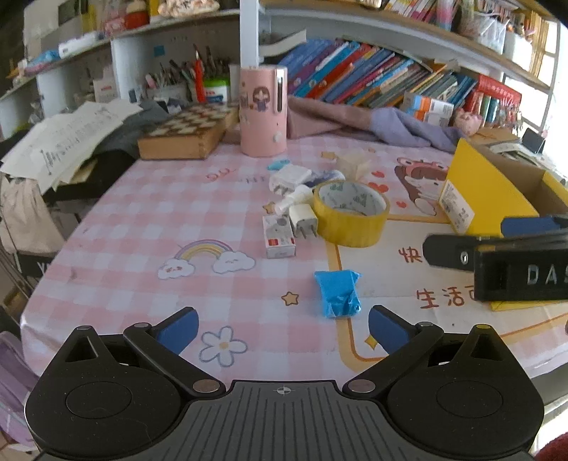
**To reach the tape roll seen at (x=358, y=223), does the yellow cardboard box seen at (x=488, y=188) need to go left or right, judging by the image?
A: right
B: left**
B: left

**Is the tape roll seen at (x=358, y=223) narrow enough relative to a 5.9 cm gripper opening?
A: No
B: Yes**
A: No

